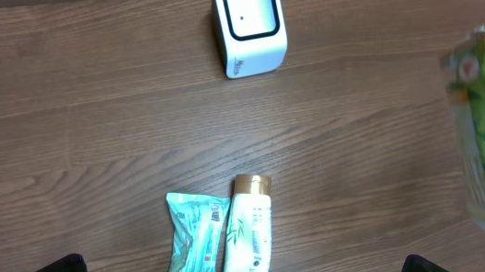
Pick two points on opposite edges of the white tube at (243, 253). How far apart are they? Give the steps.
Actual span ≈ 5.5 cm
Edges: (226, 251), (270, 256)
Span in the image = √((270 - 226)² + (256 - 251)²) = 44 px
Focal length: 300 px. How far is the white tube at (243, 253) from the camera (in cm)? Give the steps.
Distance = focal length · actual span / span in the image = 300 · 5.5 / 44 = 37.5 cm
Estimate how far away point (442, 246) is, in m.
0.453
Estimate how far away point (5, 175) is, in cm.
38.3
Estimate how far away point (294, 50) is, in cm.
48.2
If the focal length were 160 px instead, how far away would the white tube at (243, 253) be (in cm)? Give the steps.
Distance = focal length · actual span / span in the image = 160 · 5.5 / 44 = 20.0 cm
